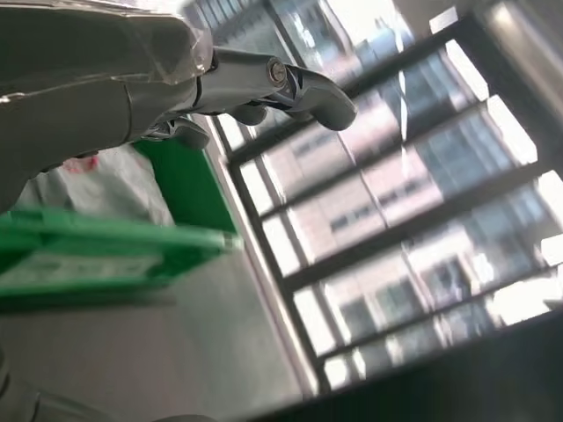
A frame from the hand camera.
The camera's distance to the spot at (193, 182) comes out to 20.7 in.
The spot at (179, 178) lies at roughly 20.8 in from the camera.
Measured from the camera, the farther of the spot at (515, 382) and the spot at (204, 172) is the spot at (204, 172).
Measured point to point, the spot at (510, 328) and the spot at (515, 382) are 1.5 in apart.
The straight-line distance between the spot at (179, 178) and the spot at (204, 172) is 1.4 in.
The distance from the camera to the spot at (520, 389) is 11.3 in.
